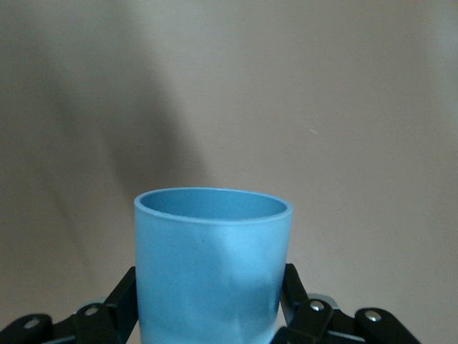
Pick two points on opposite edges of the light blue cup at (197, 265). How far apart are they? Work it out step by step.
True span ≈ 7.4 cm
Edge pixels: (136, 265), (284, 265)
Apparent span = 284 - 136 = 148 px
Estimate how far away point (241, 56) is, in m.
0.334
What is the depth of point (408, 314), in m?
0.348
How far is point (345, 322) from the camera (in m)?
0.106
